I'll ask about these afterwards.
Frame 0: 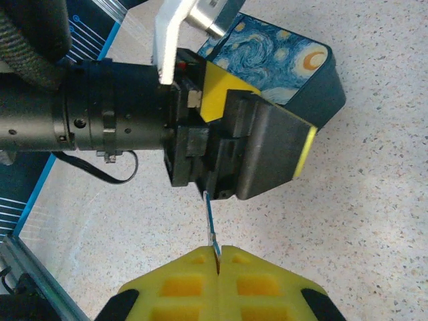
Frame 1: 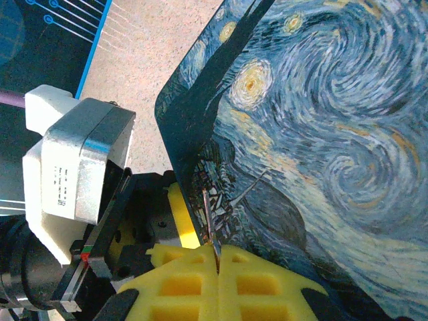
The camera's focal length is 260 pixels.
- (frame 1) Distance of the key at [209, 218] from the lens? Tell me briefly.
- About 4.4 inches from the camera.
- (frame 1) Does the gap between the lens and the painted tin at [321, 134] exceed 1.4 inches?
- Yes
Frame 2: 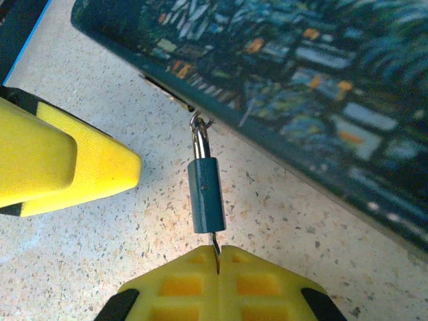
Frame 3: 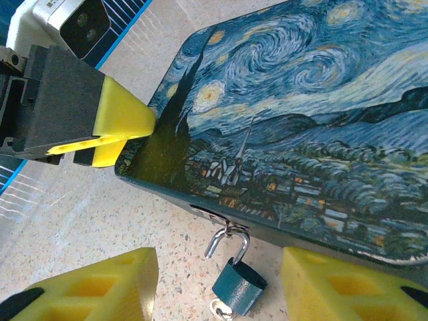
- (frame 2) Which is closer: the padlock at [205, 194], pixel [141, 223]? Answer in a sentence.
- The padlock at [205, 194] is the nearer one.
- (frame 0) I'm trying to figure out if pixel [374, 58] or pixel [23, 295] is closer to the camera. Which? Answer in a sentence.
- Pixel [374, 58] is closer to the camera.
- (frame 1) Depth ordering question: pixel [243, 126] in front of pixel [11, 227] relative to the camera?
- Yes
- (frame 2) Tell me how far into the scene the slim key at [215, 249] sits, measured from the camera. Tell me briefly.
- 3.4 inches or so.
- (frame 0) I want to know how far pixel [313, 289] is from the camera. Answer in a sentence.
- I'd say 2.5 inches.
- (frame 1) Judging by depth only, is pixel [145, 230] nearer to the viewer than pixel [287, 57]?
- No
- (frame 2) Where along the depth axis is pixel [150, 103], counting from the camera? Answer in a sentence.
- I'd say 7.6 inches.
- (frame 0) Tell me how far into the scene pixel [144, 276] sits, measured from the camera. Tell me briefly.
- Maybe 2.8 inches.
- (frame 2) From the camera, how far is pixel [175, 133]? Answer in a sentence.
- Its depth is about 6.6 inches.
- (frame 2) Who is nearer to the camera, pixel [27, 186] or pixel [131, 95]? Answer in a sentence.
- Pixel [27, 186] is nearer the lens.
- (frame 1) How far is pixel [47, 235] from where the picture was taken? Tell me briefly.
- Estimated at 4.4 inches.
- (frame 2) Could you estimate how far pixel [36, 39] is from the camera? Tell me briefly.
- About 18.1 inches from the camera.
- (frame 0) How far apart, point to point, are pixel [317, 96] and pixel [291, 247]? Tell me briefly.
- 5.8 inches
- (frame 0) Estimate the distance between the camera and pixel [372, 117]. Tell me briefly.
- Somewhere near 10.2 inches.
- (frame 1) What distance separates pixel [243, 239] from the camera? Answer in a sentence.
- I'd estimate 3.9 inches.
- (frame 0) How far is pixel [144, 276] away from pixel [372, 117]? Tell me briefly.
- ~10.6 inches
